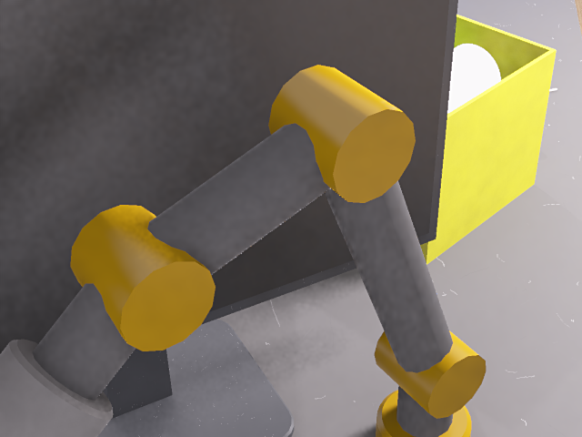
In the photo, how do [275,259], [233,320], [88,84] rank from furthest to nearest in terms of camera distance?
[233,320] → [275,259] → [88,84]

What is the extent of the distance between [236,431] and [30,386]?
1.065 ft

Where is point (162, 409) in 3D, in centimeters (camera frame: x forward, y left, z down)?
(82.4, 11.1, 16.4)

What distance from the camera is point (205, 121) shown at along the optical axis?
0.685 m

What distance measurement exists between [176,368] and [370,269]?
304mm

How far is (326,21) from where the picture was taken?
68.9 cm

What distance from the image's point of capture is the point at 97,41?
0.612 metres

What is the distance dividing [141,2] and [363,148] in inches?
7.44

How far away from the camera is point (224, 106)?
2.251 feet

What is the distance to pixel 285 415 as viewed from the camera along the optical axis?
81.5 cm

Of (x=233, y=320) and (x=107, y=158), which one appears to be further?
(x=233, y=320)

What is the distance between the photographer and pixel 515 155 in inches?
40.60

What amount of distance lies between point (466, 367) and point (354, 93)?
27.1 cm

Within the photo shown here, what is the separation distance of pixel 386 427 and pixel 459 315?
0.630 feet

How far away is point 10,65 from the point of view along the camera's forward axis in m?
0.593

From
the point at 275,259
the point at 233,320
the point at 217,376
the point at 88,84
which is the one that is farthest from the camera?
the point at 233,320

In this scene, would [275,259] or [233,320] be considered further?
[233,320]

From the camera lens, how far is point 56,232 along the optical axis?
0.676 meters

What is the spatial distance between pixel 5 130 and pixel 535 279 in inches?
22.35

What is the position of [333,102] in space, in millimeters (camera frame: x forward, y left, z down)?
(532, -23, -64)

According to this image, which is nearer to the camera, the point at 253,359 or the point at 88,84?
the point at 88,84

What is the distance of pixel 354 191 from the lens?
539mm

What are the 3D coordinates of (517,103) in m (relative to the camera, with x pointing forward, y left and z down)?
(0.985, -0.233, -0.118)
